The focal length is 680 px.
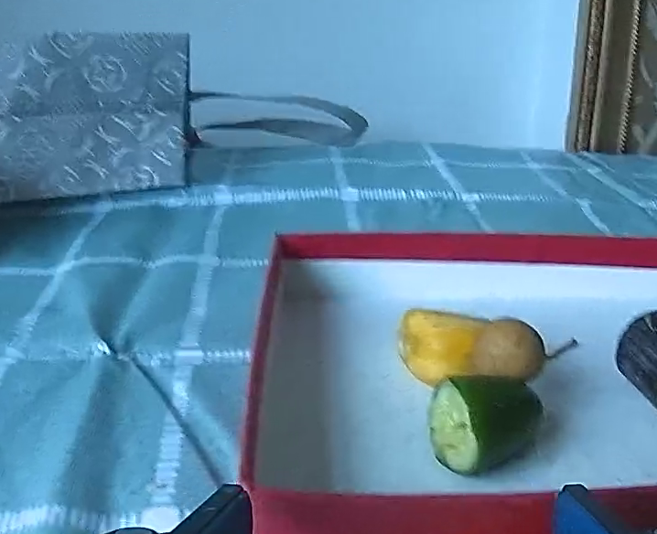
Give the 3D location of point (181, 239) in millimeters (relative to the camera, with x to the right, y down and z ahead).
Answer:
(-92, -18, 424)

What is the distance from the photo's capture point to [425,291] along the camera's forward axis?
0.343 metres

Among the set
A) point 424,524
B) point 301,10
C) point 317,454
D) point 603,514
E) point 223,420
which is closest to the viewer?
point 603,514

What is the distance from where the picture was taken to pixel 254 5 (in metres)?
0.714

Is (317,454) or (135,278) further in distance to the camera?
(135,278)

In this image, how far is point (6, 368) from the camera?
0.283m

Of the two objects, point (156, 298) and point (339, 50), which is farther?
point (339, 50)

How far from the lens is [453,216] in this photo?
1.552 feet

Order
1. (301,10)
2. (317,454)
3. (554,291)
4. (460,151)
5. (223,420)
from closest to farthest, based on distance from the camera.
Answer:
(317,454) → (223,420) → (554,291) → (460,151) → (301,10)

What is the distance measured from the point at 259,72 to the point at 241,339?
1.628ft

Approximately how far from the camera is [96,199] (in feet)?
1.610

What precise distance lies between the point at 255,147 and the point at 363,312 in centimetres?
33.6

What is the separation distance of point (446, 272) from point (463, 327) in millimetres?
81

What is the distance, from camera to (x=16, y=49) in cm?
45.3

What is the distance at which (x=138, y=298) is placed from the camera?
349mm

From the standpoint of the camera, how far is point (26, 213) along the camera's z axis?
475 mm

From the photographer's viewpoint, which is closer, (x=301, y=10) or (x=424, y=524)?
(x=424, y=524)

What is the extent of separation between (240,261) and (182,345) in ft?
0.317

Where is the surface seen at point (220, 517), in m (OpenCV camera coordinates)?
(-0.020, 0.044, 0.114)

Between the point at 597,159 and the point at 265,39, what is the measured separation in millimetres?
378

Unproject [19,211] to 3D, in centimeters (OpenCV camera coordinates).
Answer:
(-23.3, -4.5, 47.9)

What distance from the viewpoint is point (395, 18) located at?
2.384ft

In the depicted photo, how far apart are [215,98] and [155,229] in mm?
211
